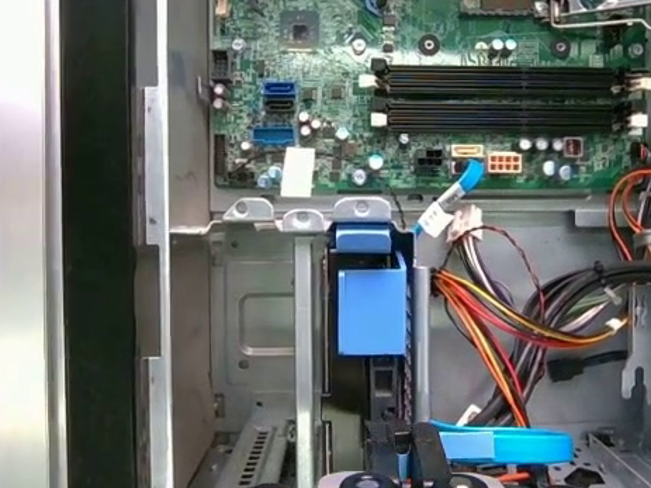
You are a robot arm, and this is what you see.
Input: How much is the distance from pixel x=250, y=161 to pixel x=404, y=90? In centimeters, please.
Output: 9.1cm.
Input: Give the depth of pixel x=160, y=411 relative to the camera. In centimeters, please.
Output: 16.3cm.
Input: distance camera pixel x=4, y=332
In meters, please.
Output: 0.335m.
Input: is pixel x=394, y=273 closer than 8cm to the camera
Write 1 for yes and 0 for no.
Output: 0
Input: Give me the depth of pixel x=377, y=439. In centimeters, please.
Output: 15.4cm.
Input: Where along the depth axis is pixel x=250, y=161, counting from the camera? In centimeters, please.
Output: 30.4cm.
